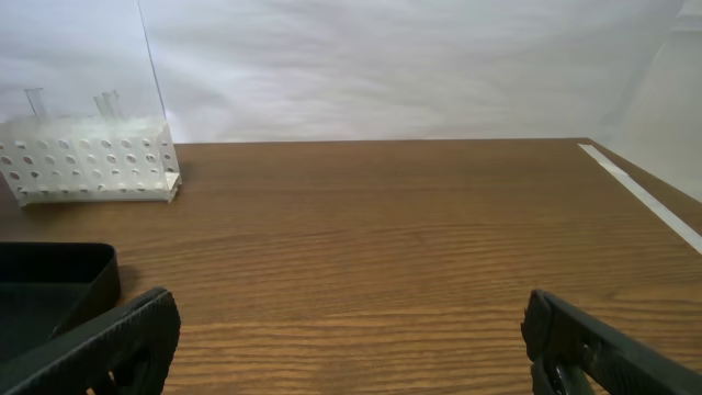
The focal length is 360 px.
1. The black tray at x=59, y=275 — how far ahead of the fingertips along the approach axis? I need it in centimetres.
17.5 centimeters
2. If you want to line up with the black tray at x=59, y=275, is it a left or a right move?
left
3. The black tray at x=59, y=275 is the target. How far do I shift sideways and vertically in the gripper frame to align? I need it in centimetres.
26.7 centimeters left, then 14.0 centimeters down
